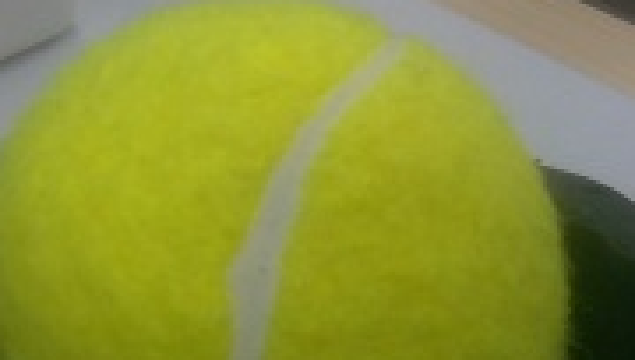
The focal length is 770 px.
The ball @ (266, 277) closer than 89mm to the lens? Write 1 for yes and 0 for no.
Answer: 1
I need to know: is the surface at (125, 5) nearer the camera than the surface at (449, 185) is? Write 1 for yes and 0 for no.
Answer: 0
i need the depth for the surface at (167, 262)
Answer in a sentence.
Answer: The surface at (167, 262) has a depth from the camera of 64mm.
distance the ball @ (266, 277) and the surface at (167, 262)
Answer in a sentence.
Answer: The distance from the ball @ (266, 277) to the surface at (167, 262) is 8mm.
